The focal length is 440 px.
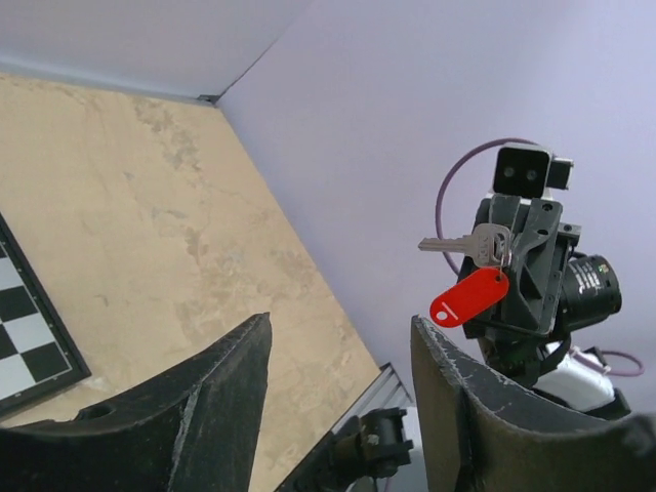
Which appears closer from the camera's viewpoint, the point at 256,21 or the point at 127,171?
the point at 127,171

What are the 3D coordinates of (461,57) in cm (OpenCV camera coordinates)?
(25.1, -35.2, 80.6)

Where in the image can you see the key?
(462, 245)

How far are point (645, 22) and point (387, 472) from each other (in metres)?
0.81

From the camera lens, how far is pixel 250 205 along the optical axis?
0.93 metres

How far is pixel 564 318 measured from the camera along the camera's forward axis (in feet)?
1.23

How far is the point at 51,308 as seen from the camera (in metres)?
0.51

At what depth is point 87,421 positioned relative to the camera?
0.212ft

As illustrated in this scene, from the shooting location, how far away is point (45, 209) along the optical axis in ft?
1.95

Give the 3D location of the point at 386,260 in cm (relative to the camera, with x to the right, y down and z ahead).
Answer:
(12.8, 3.2, 93.7)

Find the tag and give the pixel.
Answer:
(469, 295)

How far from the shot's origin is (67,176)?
0.65m

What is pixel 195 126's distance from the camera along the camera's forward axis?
0.93 meters

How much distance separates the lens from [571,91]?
2.387 ft

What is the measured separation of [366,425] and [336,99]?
0.65 metres

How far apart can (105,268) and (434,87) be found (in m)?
0.65

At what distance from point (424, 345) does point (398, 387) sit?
2.942ft

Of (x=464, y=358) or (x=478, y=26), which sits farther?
(x=478, y=26)

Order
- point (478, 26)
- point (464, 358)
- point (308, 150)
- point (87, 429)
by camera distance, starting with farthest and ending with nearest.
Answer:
point (308, 150)
point (478, 26)
point (464, 358)
point (87, 429)
